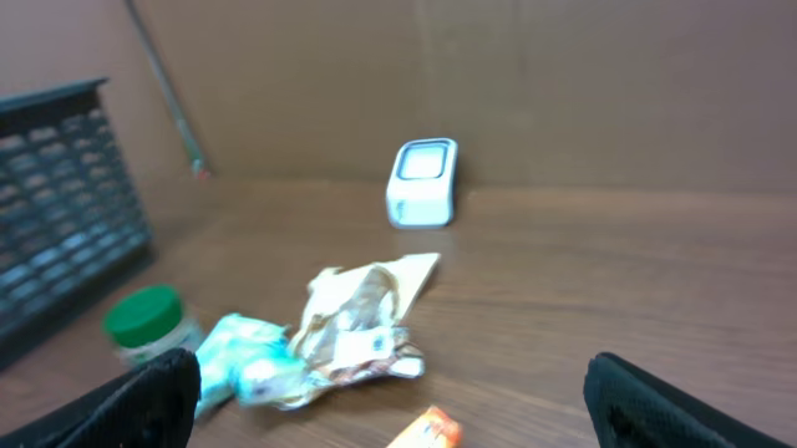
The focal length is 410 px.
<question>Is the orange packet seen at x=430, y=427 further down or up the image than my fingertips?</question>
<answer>Down.</answer>
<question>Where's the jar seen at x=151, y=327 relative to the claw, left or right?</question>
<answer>left</answer>
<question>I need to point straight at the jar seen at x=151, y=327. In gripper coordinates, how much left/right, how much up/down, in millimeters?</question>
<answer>224 to the left and 169 down</answer>
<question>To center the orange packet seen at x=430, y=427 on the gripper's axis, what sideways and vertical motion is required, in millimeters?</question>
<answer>22 to the right and 154 down</answer>
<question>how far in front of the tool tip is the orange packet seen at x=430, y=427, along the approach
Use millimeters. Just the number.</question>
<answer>107</answer>
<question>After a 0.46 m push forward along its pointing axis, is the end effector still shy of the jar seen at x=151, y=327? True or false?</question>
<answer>False.</answer>
